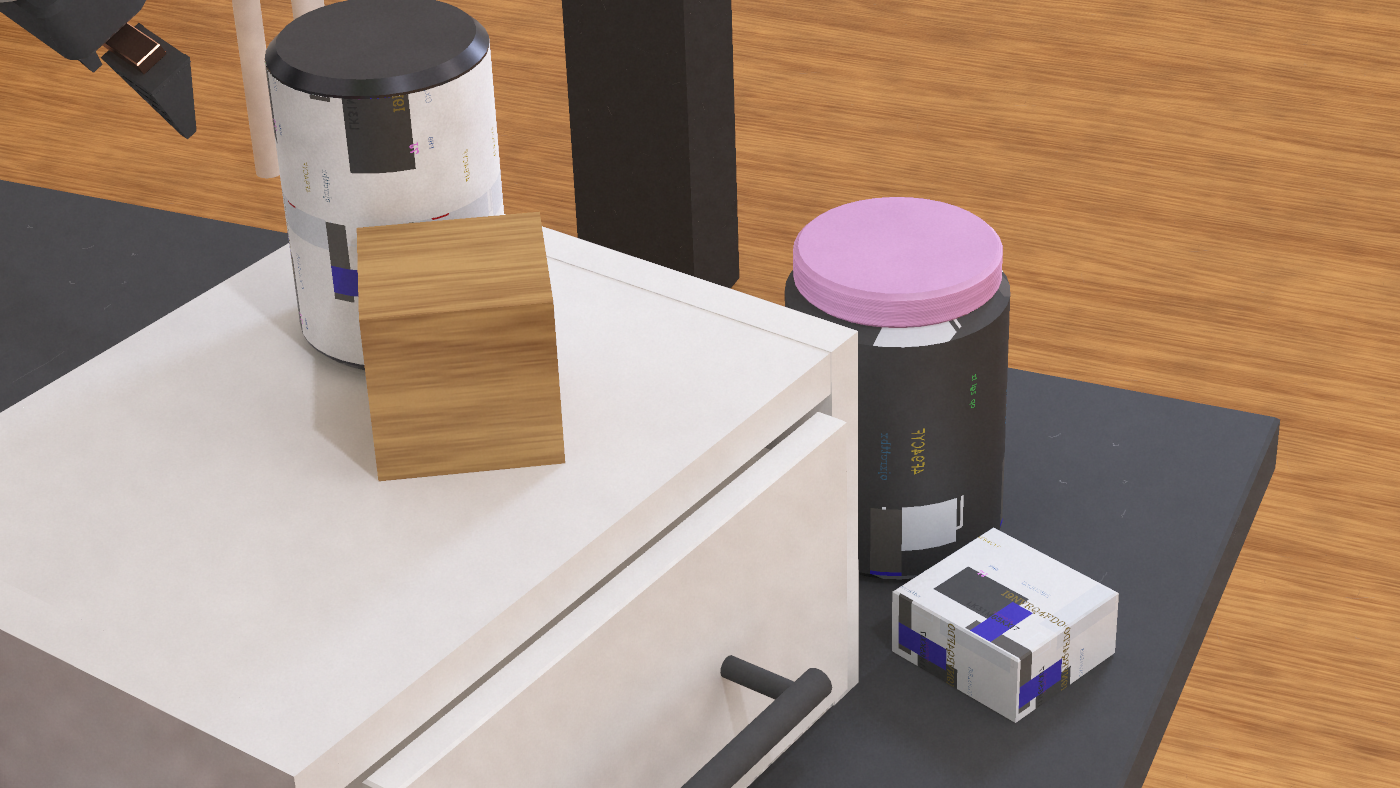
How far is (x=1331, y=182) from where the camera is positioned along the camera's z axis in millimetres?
2642

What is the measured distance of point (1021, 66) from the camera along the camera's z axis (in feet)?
9.515

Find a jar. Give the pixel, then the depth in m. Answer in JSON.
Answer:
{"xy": [916, 369], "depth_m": 0.973}

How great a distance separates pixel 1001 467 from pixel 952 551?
3.9cm

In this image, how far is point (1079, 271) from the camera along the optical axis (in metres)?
2.505

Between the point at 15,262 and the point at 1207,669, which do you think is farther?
the point at 1207,669

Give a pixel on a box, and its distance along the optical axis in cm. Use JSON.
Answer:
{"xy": [1004, 623], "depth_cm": 95.6}

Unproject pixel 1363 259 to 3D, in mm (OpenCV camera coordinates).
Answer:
(643, -130, 2507)

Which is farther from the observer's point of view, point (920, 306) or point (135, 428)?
point (920, 306)

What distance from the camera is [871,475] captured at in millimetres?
1000

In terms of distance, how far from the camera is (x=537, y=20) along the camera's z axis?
3.051m

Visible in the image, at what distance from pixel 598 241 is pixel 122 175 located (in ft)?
2.035

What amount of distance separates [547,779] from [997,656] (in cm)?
22.0

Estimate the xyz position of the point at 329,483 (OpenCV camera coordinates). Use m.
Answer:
(-0.118, 0.029, 0.826)

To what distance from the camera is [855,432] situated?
3.002ft

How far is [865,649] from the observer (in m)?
0.994

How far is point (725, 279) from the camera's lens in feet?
8.115

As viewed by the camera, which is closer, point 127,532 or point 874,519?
point 127,532

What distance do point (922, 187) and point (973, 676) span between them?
5.698 ft
